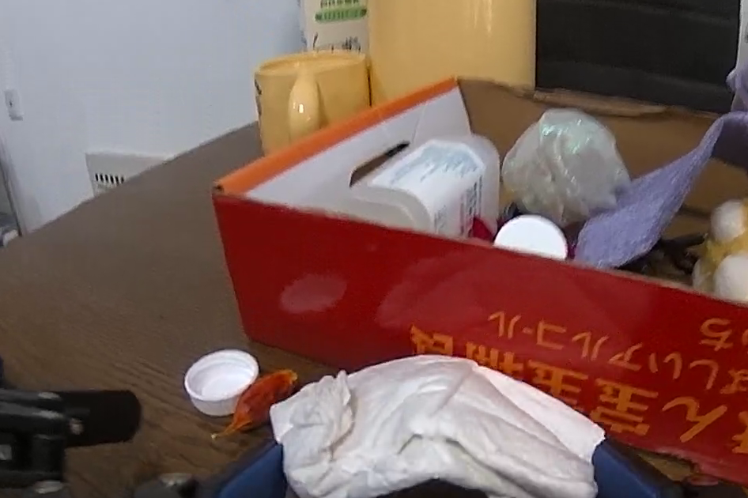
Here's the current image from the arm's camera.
<question>Suppose the white bottle cap at pixel (525, 229) is pushed on its left side, camera view. Does it slide toward the white tissue wad at pixel (393, 425)?
(A) yes
(B) no</question>
<answer>(B)</answer>
<question>If something were placed exactly halfway between the white tissue wad at pixel (393, 425) and the small orange scrap at pixel (252, 397), would it appear to the right of the white tissue wad at pixel (393, 425)?
(A) yes
(B) no</question>
<answer>(B)</answer>
<question>Suppose a depth sensor read the white bottle cap at pixel (525, 229) as exactly as far away as the white tissue wad at pixel (393, 425), and the reading for the white tissue wad at pixel (393, 425) was accurate. Was the reading for the white bottle cap at pixel (525, 229) too low or too high?
(A) too low
(B) too high</question>
<answer>(A)</answer>
<question>Pulled directly away from the camera, would the small orange scrap at pixel (252, 397) lead the way ahead of the white tissue wad at pixel (393, 425)?
(A) no
(B) yes</question>
<answer>(B)</answer>
